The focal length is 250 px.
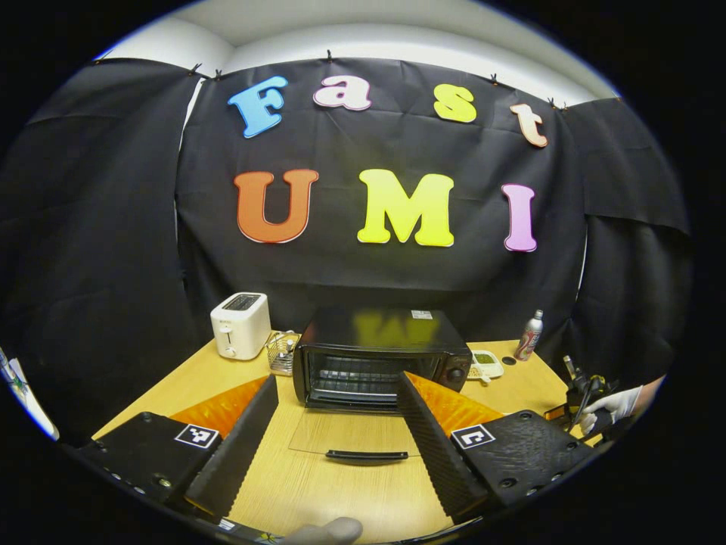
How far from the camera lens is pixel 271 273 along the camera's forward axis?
2.602 ft

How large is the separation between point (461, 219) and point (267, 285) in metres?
0.737

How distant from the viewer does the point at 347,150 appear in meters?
0.736

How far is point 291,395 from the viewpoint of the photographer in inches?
18.26

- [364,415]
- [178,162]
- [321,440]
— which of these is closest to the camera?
[321,440]

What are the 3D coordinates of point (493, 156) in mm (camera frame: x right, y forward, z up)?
(514, 734, 508)

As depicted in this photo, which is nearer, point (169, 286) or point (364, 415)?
point (364, 415)

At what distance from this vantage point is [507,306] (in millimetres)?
829

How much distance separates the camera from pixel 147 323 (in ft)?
1.853

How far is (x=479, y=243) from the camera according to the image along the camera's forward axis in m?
0.792

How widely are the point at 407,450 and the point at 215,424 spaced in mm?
416

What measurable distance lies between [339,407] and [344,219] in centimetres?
62.4

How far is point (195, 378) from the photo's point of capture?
0.441 metres

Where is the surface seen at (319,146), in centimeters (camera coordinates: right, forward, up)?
(-14.2, 72.8, 50.1)

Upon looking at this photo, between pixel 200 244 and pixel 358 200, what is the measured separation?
60.4cm

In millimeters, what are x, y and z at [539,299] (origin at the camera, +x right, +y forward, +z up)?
(755, 821, -121)

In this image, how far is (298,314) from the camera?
0.819 metres

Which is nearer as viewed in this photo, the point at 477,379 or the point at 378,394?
the point at 378,394

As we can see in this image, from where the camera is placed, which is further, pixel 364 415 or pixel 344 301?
pixel 344 301

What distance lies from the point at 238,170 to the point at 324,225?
409 mm

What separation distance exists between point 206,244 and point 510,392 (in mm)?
1098

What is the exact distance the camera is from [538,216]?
2.480 ft

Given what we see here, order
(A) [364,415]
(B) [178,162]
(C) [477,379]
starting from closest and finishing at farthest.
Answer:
1. (A) [364,415]
2. (C) [477,379]
3. (B) [178,162]
